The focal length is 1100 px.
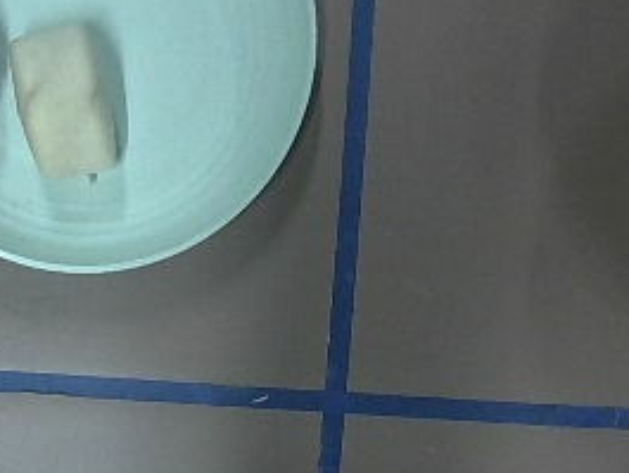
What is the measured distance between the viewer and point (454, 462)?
0.512 meters

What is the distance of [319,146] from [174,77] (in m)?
0.072

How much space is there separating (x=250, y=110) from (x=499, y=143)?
11.4 centimetres

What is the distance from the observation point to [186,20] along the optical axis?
50.2 centimetres

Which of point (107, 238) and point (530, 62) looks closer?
point (107, 238)

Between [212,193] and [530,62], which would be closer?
[212,193]

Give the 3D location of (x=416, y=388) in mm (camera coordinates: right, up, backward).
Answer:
(47, -70, -511)

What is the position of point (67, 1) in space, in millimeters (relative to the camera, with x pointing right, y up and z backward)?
(-110, 105, -495)

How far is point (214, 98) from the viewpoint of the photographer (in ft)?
1.647

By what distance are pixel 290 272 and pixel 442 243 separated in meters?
0.070

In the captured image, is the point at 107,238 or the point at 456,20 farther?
the point at 456,20

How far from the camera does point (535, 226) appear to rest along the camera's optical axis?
522mm

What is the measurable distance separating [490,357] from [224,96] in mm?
170

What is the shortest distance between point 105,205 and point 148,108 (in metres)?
0.048

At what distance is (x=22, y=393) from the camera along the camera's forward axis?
19.13 inches

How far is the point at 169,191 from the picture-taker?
0.495 m

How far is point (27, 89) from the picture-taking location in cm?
46.8

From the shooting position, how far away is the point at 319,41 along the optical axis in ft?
1.679

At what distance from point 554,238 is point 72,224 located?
0.719 feet

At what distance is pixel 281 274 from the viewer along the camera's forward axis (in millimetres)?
505

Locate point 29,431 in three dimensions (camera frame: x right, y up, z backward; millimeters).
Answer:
(-130, -88, -485)
